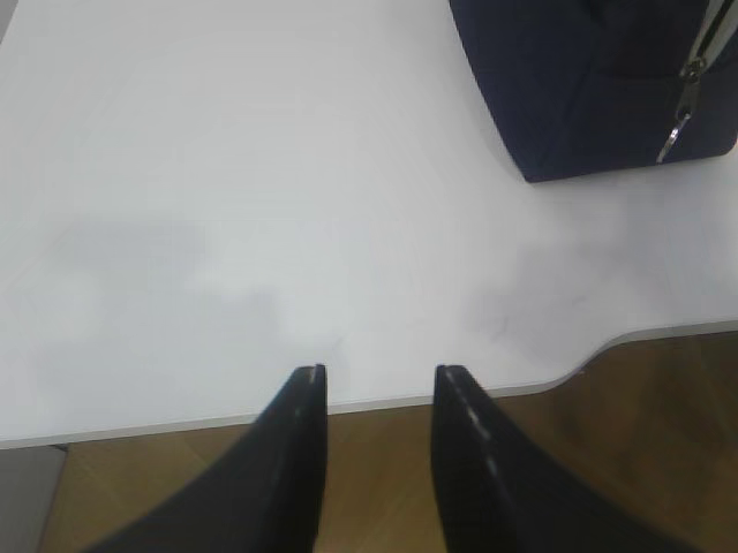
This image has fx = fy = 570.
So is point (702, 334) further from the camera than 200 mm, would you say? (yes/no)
yes
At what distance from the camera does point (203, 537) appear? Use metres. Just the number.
0.063
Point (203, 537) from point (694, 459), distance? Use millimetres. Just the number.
1042
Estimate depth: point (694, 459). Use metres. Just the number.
0.909
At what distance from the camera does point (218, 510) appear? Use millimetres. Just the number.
69
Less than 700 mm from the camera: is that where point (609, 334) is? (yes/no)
yes
